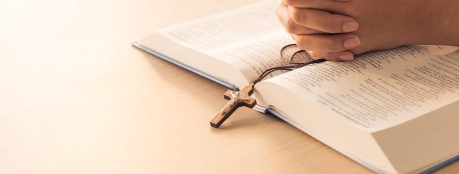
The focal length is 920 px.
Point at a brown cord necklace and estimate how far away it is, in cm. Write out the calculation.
Pixel: (249, 89)
Opposite edges: (210, 122), (305, 51)
Apparent size = √((305 − 210)² + (122 − 51)²) = 119 px
True size ≈ 11.0 cm
Distance = focal length × true size / apparent size = 920 × 11.0 / 119 = 85.0 cm
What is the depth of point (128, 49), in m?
1.065
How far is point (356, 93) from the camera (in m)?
0.821
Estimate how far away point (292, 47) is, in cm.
94.9
